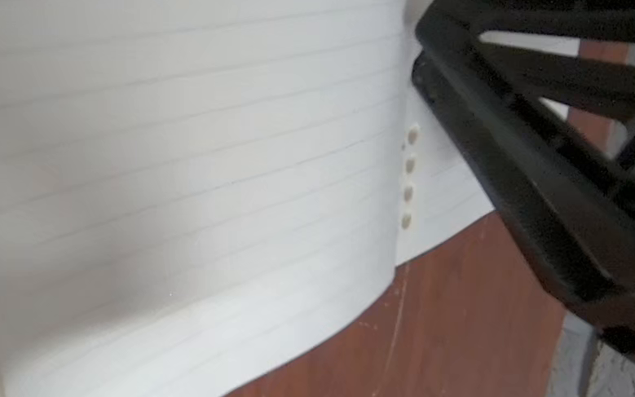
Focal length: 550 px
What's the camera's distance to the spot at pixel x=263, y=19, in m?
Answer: 0.131
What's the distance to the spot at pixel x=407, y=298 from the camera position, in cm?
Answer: 23.9
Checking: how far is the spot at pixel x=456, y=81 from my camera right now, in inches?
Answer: 6.3
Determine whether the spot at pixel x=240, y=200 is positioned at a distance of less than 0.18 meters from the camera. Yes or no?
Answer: yes
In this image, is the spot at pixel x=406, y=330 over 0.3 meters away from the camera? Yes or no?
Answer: no
